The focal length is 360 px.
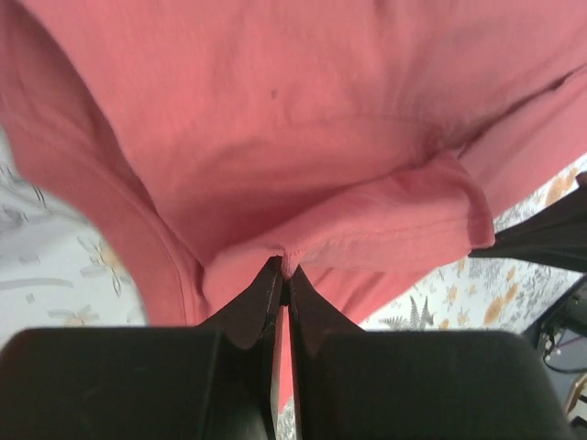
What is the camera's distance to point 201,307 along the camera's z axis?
0.701 ft

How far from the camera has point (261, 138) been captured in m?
0.199

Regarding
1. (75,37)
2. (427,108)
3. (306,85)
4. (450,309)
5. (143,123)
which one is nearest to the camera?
(75,37)

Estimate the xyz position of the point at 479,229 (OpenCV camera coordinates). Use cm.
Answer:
(12.8, 0.4, 23.7)

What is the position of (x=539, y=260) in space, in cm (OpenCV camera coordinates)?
(17.5, 2.6, 24.5)

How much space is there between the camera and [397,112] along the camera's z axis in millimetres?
253

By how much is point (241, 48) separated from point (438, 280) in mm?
301

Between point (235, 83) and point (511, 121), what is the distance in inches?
11.46

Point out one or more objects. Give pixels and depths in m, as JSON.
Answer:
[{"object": "red shirt", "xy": [303, 137], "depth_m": 0.215}]

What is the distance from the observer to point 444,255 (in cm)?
22.7

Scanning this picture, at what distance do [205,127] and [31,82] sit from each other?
2.80 inches

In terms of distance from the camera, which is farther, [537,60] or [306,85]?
[537,60]

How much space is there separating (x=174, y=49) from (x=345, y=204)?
0.117 m

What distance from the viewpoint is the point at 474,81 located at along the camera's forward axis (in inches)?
11.37

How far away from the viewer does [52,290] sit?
17.2cm

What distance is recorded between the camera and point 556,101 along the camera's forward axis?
14.77 inches

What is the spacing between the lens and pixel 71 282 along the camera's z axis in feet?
0.576
